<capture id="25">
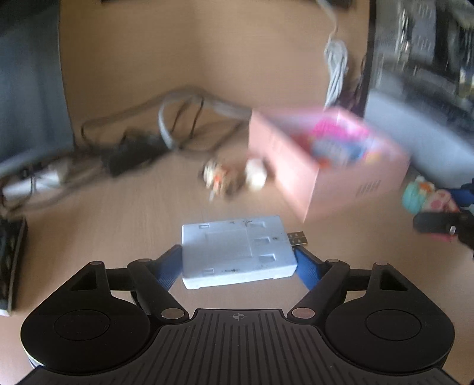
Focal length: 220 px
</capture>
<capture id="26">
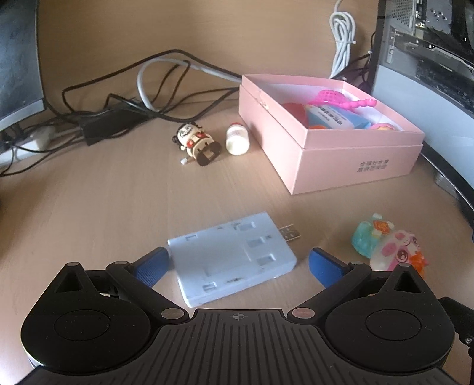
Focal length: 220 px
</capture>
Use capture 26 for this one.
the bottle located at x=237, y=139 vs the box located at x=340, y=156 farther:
bottle
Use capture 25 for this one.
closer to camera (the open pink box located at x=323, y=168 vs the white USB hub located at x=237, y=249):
white USB hub
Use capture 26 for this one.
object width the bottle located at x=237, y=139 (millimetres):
26
